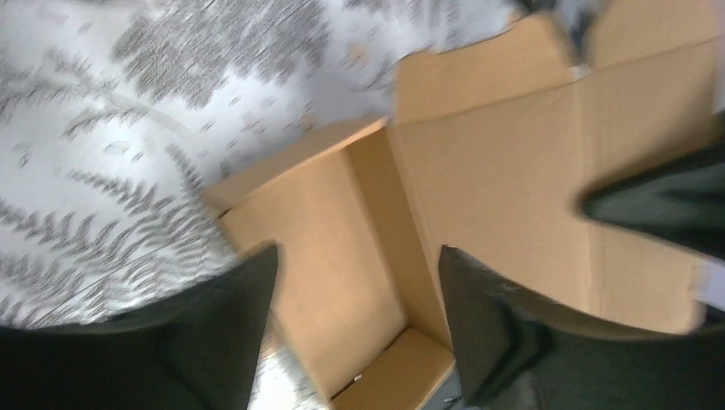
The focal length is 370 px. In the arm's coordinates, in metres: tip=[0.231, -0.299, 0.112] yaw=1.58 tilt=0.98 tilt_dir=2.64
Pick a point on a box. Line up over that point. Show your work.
Box: at (520, 127)
Where the gripper would land: (273, 232)
Gap right in the picture ≈ 0.082 m
Gap up in the picture ≈ 0.056 m
Picture right, in the arm's axes = (cos(yaw), sin(yaw)) = (cos(1.58), sin(1.58)) = (-0.009, 1.000)
Picture up, in the arm's axes = (-sin(yaw), cos(yaw)) = (-1.000, -0.009)
Move = gap right · picture right + gap up · picture up = 0.082 · (-0.009, 1.000) + 0.056 · (-1.000, -0.009) = (-0.057, 0.081) m
Goal = tip + move = (0.231, -0.299) + (-0.057, 0.081) = (0.174, -0.218) m
Distance to move = √((-0.057)² + 0.081²) = 0.099 m
Lined up before moving (within 0.02 m)? 0.099 ≥ 0.02, so no
